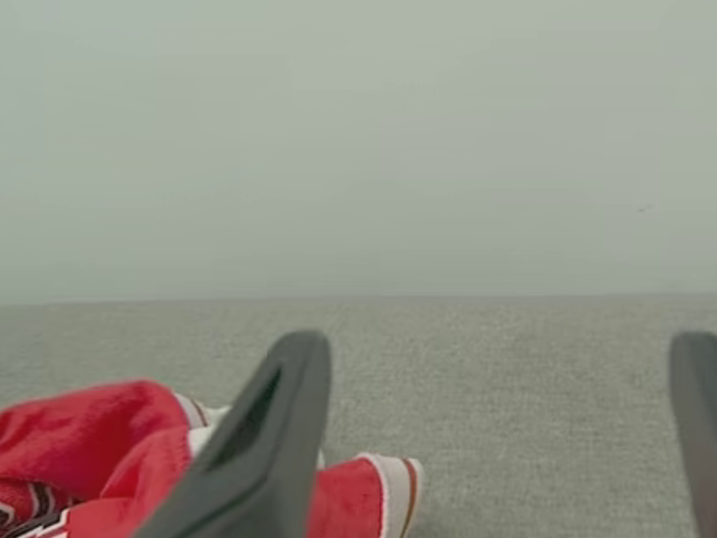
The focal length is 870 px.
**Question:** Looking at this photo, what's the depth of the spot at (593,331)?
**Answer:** 42.6 centimetres, roughly.

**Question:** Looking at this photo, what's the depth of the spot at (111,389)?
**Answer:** 30.8 centimetres, roughly.

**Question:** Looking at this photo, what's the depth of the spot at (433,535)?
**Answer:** 30.8 centimetres, roughly.

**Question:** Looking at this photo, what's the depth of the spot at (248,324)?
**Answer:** 49.4 centimetres, roughly.

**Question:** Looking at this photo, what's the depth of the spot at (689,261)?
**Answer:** 61.6 centimetres, roughly.

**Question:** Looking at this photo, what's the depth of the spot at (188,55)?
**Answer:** 64.0 centimetres, roughly.

